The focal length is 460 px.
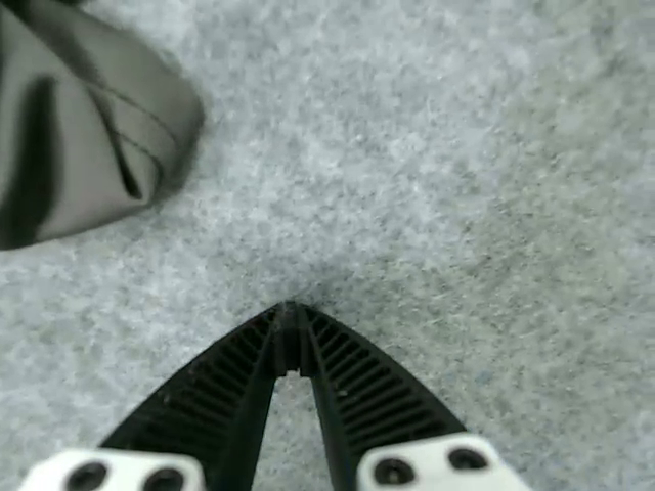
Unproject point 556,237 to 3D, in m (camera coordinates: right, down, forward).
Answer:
(0.063, -0.001, 0.122)

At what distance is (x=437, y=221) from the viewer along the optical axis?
117mm

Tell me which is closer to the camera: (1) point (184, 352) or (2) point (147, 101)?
(2) point (147, 101)

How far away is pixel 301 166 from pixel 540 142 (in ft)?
0.19

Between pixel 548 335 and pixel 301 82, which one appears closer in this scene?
pixel 301 82

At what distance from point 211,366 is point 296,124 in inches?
2.23

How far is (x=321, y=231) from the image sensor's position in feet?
0.38

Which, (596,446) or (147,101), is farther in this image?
(596,446)

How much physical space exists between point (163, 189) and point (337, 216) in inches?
1.65

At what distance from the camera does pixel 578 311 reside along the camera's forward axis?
130mm

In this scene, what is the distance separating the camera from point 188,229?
0.11 metres

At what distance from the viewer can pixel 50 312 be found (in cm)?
11.8

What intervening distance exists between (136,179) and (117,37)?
2.9 centimetres

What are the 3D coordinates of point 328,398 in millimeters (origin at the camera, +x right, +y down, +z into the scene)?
(2, 31, 91)

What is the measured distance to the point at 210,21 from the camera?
0.320 ft

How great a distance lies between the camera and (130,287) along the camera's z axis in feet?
0.38

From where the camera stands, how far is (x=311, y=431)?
136 mm

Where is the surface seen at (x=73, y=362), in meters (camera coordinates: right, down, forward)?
(-0.064, 0.032, 0.123)

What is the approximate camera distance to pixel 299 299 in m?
0.12

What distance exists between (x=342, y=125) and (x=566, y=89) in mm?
53

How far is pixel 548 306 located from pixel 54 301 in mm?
130
